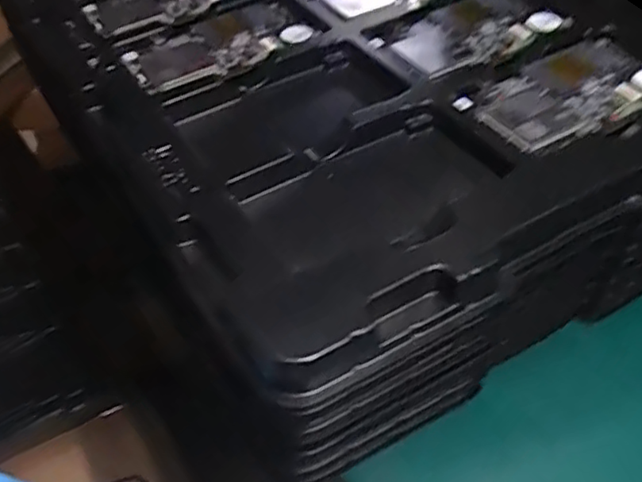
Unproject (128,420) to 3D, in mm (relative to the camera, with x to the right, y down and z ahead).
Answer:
(-262, 243, 828)

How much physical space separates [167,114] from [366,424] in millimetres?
210

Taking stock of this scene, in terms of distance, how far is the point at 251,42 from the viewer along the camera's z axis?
0.422 metres

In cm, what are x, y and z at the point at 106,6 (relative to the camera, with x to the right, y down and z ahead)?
(-16.4, -17.9, 46.8)

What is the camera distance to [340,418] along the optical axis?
0.285m

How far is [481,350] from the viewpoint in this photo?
32.0 centimetres

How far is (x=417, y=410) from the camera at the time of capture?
0.324 m

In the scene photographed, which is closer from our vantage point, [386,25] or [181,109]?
[181,109]

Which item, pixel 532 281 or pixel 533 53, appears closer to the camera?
pixel 532 281

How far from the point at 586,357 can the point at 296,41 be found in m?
0.269

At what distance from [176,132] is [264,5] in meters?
0.133

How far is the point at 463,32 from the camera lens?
42.6cm

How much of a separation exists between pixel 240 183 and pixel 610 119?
0.680ft

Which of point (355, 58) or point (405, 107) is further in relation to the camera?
point (355, 58)

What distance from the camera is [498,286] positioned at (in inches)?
11.47

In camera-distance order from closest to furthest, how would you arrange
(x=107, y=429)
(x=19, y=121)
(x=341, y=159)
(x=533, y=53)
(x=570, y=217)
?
(x=570, y=217), (x=341, y=159), (x=533, y=53), (x=107, y=429), (x=19, y=121)

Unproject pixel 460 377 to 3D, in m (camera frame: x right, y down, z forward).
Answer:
(0.070, 0.070, 0.327)

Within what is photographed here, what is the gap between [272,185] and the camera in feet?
1.086

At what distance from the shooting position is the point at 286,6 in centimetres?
44.8

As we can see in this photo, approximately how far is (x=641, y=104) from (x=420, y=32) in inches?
5.61

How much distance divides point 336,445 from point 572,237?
0.153 meters

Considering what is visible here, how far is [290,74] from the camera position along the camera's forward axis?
404 millimetres

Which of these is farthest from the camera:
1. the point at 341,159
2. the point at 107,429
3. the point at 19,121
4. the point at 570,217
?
the point at 19,121
